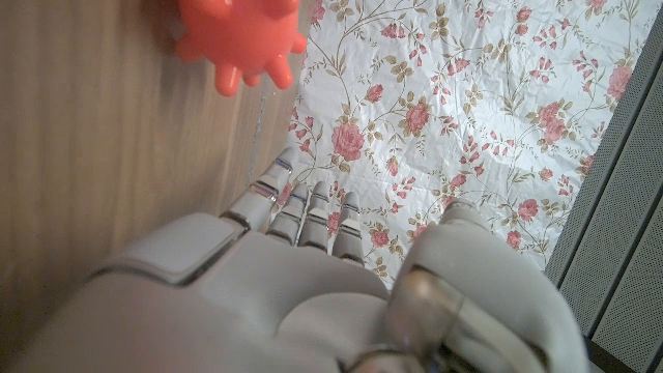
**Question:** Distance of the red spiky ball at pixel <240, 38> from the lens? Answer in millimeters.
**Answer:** Depth: 93 mm.

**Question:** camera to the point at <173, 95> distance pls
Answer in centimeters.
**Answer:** Roughly 11.5 cm.

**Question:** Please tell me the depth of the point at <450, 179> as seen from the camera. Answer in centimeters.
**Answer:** It's roughly 60.6 cm from the lens.

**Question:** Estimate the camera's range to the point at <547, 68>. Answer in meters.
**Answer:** I'd estimate 0.569 m.

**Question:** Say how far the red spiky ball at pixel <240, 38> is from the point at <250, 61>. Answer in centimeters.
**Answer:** Straight line: 0.9 cm.

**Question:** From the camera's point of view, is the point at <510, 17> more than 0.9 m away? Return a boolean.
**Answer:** False

